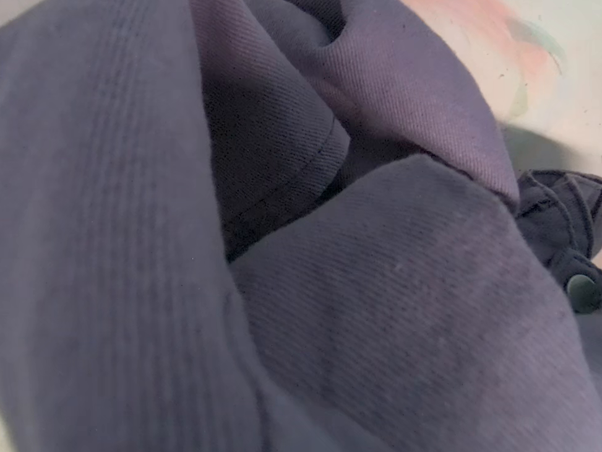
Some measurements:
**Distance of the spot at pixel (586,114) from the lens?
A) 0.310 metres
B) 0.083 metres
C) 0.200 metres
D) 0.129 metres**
A

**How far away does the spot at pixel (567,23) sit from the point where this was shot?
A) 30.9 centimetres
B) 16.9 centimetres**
A

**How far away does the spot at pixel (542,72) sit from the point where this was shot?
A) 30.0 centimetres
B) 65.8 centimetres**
A

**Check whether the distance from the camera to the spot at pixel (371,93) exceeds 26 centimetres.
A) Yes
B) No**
B

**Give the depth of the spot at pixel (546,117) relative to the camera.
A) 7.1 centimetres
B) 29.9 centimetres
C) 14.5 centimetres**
B

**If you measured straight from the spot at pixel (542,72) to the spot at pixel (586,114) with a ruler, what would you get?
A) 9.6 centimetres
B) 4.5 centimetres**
B

